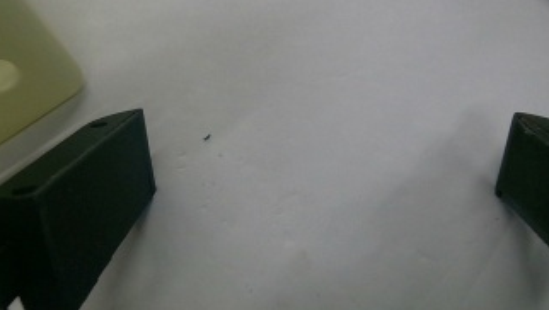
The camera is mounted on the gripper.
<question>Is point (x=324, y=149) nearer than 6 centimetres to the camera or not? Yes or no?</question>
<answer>No</answer>
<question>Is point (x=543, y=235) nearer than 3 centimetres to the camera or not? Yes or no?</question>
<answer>No</answer>
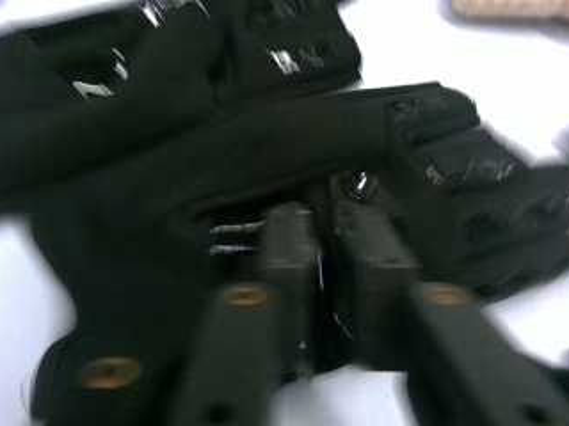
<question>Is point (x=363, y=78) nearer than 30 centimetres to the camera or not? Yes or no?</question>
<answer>Yes</answer>
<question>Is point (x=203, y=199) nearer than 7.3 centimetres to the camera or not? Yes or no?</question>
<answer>No</answer>
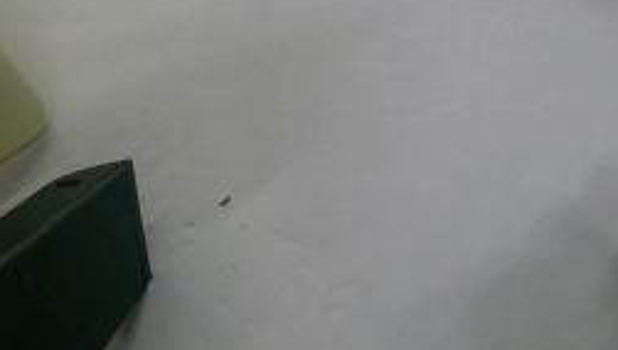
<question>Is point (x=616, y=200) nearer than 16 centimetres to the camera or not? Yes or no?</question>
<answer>Yes</answer>
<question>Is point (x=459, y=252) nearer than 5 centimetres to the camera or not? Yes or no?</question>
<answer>No</answer>
